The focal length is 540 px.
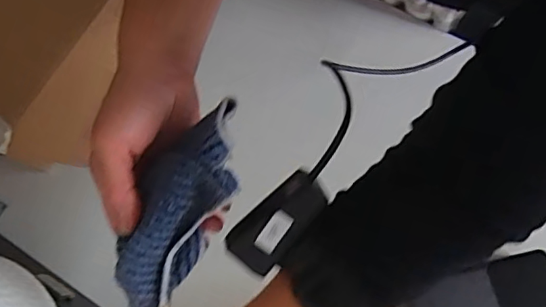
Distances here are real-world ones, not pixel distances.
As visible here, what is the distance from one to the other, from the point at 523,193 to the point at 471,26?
294 mm

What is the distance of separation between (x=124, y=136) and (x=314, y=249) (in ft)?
0.448

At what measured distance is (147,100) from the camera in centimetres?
33.9

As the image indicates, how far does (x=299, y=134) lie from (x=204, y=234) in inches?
9.98

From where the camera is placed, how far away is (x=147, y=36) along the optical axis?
35.3 cm

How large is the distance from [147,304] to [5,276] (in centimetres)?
12.9

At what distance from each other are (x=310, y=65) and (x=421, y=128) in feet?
0.908

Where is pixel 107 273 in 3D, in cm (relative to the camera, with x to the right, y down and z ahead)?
(-22.7, 16.4, 73.8)

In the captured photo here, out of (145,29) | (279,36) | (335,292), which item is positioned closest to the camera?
(335,292)

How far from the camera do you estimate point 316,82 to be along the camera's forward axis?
0.583 meters

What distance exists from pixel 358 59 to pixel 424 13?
8.2 centimetres

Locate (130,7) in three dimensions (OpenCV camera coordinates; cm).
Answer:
(-9.5, -9.7, 36.2)

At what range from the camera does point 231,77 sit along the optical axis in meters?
0.567

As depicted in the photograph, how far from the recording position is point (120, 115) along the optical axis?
333 mm

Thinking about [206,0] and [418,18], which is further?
[418,18]

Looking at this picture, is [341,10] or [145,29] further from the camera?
[341,10]

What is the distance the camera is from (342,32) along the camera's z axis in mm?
585

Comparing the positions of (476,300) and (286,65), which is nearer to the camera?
(476,300)

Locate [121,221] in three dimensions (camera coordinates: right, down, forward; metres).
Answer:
(-0.094, 0.042, 0.335)

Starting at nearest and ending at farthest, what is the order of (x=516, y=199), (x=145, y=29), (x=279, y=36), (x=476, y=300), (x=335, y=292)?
(x=516, y=199) → (x=335, y=292) → (x=145, y=29) → (x=476, y=300) → (x=279, y=36)

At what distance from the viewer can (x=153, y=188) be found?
0.335m

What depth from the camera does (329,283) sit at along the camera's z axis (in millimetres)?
322

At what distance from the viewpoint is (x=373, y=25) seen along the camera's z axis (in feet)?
1.914
